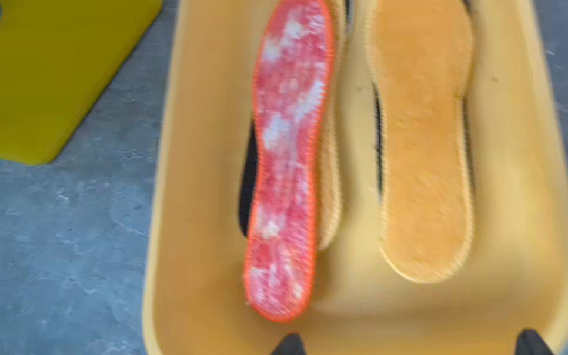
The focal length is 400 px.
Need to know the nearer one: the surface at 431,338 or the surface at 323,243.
surface at 431,338
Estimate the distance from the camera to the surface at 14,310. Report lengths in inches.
18.1
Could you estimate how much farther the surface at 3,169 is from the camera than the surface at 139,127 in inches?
3.6
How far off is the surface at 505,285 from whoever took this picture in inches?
8.7
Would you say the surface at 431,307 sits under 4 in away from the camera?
Nope
